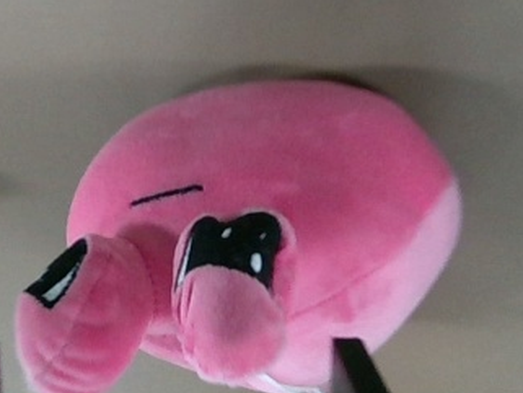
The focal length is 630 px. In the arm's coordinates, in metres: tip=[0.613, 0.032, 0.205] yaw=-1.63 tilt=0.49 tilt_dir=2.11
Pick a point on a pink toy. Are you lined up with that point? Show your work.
Pink toy: at (256, 222)
Going straight down, the gripper lands at: (222, 274)
Offset right in the picture ≈ 0.003 m
Offset up in the picture ≈ 0.006 m
Picture right, in the arm's axes = (cos(yaw), sin(yaw)) = (cos(-1.63), sin(-1.63)) = (-0.059, -0.998)
Picture up, in the arm's axes = (-sin(yaw), cos(yaw)) = (0.998, -0.059)
Move = offset right · picture right + offset up · picture up = 0.003 · (-0.059, -0.998) + 0.006 · (0.998, -0.059) = (0.006, -0.003) m
Goal = tip + move = (0.613, 0.032) + (0.006, -0.003) = (0.619, 0.029) m
Length of the move = √(0.006² + (-0.003)²) = 0.007 m
Lined up (within 0.02 m)? 0.007 < 0.02, so yes
